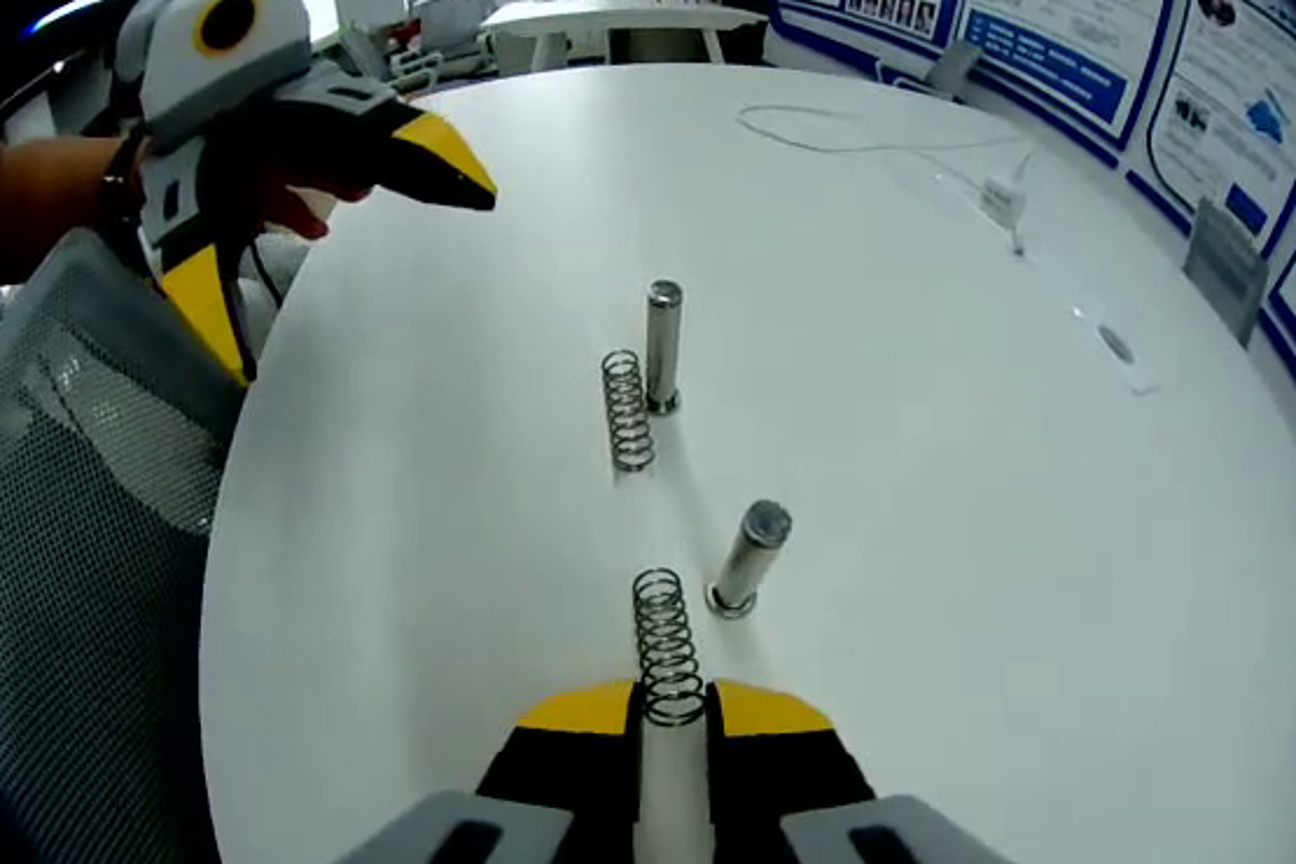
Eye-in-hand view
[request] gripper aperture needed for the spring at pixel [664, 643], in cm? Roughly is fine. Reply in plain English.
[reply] Looks like 2 cm.
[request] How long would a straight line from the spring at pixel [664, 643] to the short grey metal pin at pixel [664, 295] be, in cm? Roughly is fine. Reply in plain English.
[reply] 11 cm or so.
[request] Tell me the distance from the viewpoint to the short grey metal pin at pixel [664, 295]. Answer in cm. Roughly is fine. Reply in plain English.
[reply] 15 cm or so.
